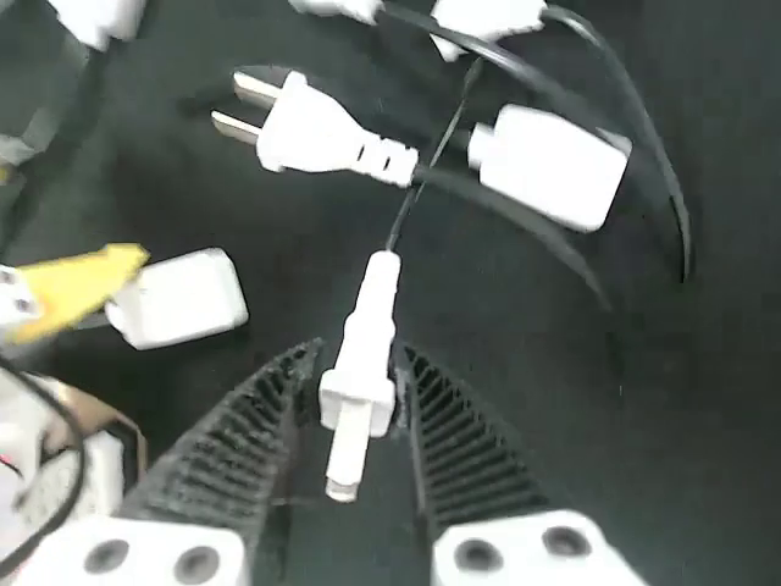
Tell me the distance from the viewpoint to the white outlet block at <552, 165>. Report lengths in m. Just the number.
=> 0.203
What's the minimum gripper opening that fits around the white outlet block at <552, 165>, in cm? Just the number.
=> 3.3
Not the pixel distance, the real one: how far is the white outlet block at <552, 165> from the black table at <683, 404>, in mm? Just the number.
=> 115
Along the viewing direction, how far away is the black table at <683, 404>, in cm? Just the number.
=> 22.9
